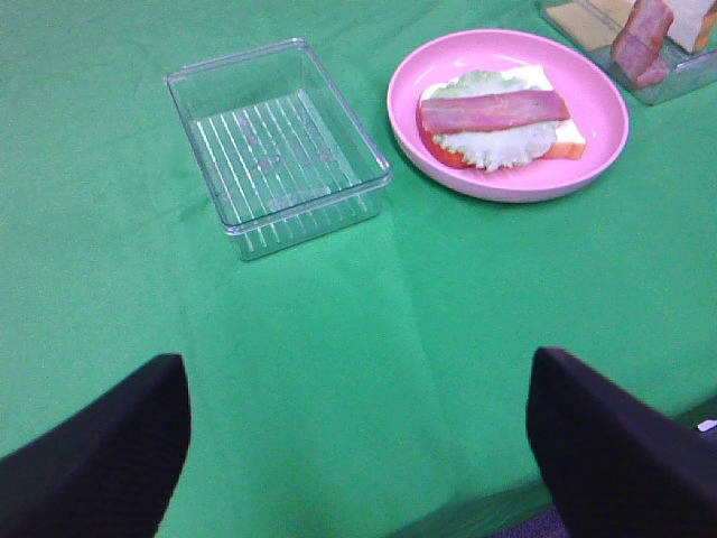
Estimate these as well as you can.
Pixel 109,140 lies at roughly 50.4cm from the camera.
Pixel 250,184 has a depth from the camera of 47.4cm.
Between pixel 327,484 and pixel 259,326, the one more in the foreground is pixel 327,484.
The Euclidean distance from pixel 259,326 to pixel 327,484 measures 11.8cm.
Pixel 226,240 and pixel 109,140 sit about 16.4cm from each other.
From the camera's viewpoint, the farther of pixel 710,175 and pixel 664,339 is pixel 710,175.
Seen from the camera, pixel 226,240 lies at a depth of 44.1cm.
